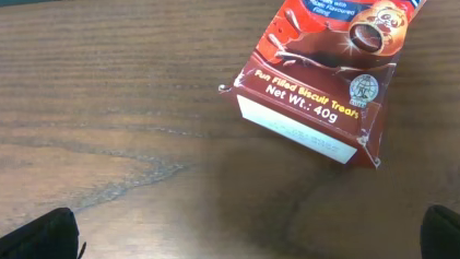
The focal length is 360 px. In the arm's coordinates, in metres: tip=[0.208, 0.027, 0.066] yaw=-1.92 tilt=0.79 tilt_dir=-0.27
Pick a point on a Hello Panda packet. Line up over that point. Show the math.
Hello Panda packet: at (307, 90)
Where the gripper would land: (257, 236)
Gap right in the image ≈ 0.023 m
Gap up in the image ≈ 0.055 m
Image right, in the arm's axes = (cos(yaw), sin(yaw)) = (cos(-1.92), sin(-1.92)) = (-0.342, -0.940)
Image up, in the arm's axes = (-sin(yaw), cos(yaw)) = (0.940, -0.342)
Move = gap right × image right + gap up × image up = 0.023 × (-0.342, -0.940) + 0.055 × (0.940, -0.342) = (0.044, -0.040) m
New position = tip + move = (0.208, 0.027) + (0.044, -0.040) = (0.252, -0.013) m
Distance to move = √(0.044² + (-0.040)²) = 0.059 m
Lined up to begin with (within 0.02 m)? 0.059 ≥ 0.02, so no
